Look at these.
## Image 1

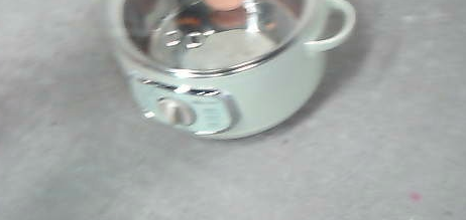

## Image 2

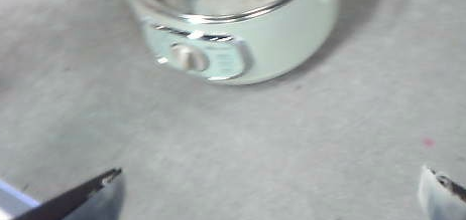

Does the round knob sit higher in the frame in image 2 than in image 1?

yes

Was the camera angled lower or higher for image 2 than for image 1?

lower

